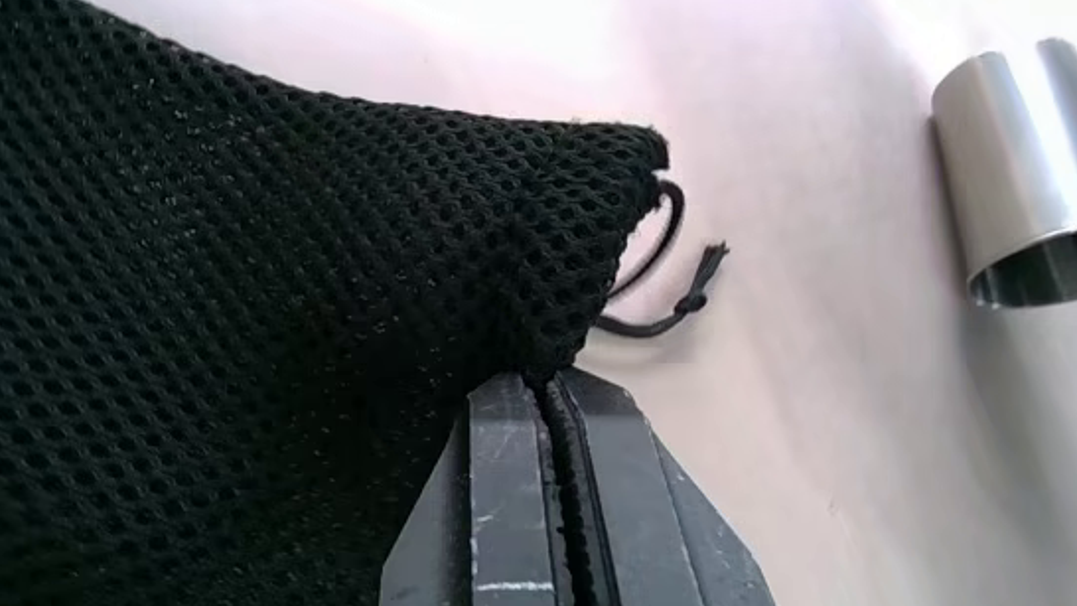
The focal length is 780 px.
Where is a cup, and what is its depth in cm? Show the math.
Pixel: (1022, 174)
Edges: (1011, 62), (1011, 306)
Span in pixels = 306 - 62 = 244 px
Actual span ≈ 8.8 cm
Depth = focal length * actual span / span in pixels = 780 * 8.8 / 244 = 28.1 cm
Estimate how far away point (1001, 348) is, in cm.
27.3
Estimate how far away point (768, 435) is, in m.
0.210
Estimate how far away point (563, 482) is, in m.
0.070
